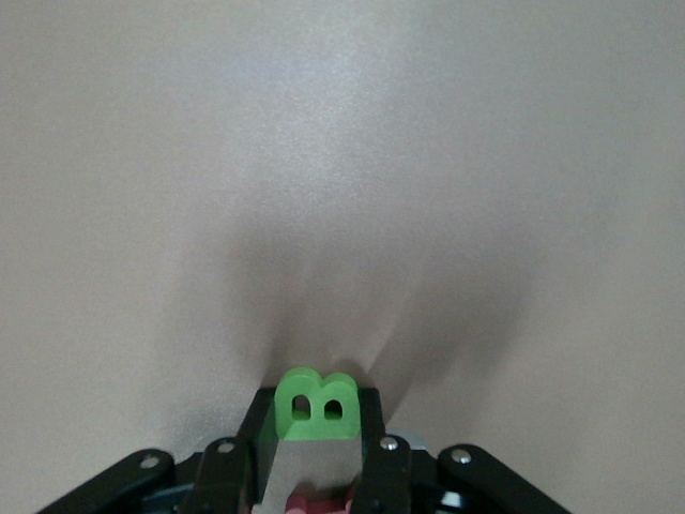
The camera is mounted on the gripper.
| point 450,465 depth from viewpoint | 0.11 m |
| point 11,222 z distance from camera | 0.15 m |
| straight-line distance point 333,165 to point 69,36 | 0.10 m |
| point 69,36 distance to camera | 0.14 m |
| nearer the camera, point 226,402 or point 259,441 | point 259,441 |
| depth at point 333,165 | 0.15 m |
